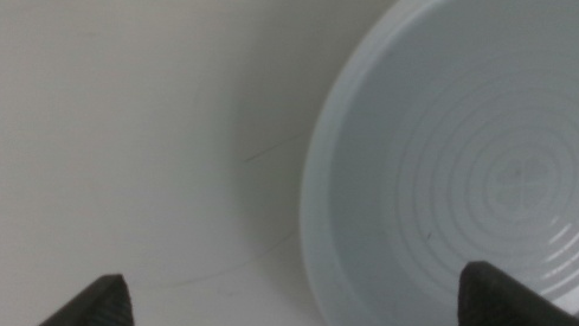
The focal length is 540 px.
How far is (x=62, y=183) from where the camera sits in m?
0.181

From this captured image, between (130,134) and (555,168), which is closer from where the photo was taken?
(130,134)

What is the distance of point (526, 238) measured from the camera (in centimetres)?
21.0

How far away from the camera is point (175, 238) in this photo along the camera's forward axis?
0.191 m

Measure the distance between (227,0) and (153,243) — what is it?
0.088m

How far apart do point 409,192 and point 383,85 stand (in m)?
0.040

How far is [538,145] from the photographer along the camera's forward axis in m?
0.202

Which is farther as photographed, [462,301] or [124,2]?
[124,2]

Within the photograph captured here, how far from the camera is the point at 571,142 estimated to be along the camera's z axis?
204 mm

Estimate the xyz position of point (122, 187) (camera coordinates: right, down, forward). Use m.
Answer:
(-0.058, 0.009, 0.184)

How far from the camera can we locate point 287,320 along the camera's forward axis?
205 millimetres

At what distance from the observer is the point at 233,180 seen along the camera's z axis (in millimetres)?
190

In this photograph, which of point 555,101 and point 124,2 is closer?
point 124,2

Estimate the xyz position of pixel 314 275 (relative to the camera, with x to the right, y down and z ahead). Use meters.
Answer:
(0.009, 0.040, 0.192)

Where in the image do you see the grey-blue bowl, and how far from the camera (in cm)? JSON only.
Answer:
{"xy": [495, 163], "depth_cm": 20.0}

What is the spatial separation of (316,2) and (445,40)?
4.6 cm

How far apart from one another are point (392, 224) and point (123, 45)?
0.112 m

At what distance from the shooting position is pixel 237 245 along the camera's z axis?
195 mm
